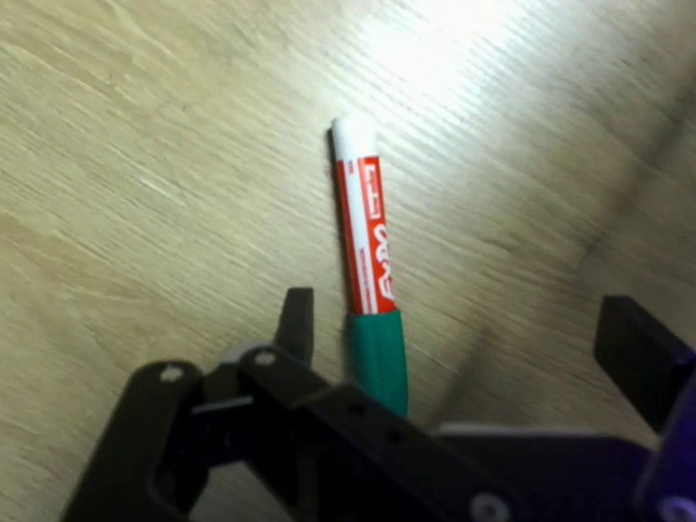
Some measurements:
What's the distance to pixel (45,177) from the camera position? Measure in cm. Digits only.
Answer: 23.0
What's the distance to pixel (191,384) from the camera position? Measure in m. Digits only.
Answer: 0.106
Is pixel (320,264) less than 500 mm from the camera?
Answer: Yep
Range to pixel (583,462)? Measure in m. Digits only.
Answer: 0.089
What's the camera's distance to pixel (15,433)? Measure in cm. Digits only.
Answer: 23.1
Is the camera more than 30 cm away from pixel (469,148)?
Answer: Nope
